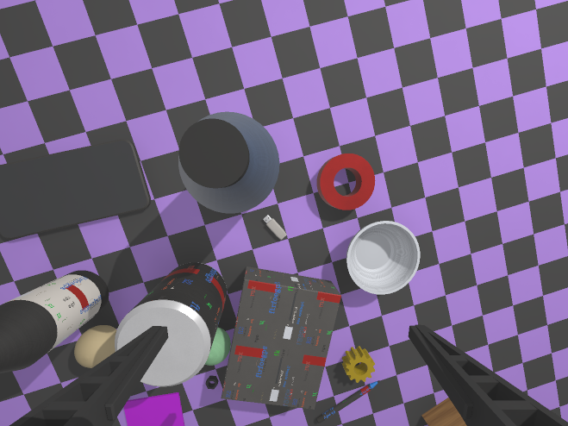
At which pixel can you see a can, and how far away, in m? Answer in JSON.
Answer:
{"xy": [184, 319], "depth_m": 0.207}

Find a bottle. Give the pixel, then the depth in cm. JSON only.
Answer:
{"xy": [227, 161], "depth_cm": 11.9}

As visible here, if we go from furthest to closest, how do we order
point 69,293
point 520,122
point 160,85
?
point 520,122
point 160,85
point 69,293

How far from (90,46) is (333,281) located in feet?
1.215

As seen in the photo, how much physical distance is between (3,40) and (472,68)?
0.505 metres

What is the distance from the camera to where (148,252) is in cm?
30.8

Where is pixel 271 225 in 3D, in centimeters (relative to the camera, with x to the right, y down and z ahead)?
(-1.4, 1.5, 31.0)

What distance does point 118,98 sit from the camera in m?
0.289

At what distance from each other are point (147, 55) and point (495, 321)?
0.531 meters

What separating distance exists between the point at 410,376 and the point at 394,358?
0.120ft

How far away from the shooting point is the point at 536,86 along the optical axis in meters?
0.325

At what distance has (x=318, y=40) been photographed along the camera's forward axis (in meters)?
0.299

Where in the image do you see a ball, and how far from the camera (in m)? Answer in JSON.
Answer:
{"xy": [219, 347], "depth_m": 0.289}

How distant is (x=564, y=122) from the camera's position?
333 millimetres

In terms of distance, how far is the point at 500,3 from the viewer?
0.311 metres

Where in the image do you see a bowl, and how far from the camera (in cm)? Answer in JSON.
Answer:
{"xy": [383, 257], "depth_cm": 32.7}

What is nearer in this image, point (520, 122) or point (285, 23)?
point (285, 23)

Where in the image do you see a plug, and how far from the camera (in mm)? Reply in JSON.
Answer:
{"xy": [275, 227], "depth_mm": 311}

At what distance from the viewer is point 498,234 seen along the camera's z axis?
34.1 centimetres

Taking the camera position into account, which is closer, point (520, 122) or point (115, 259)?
point (115, 259)

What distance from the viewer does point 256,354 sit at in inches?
11.18

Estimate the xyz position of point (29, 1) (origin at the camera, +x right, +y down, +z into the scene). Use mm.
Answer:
(-254, -210, 273)

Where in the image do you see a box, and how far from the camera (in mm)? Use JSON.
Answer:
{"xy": [280, 339], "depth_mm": 284}
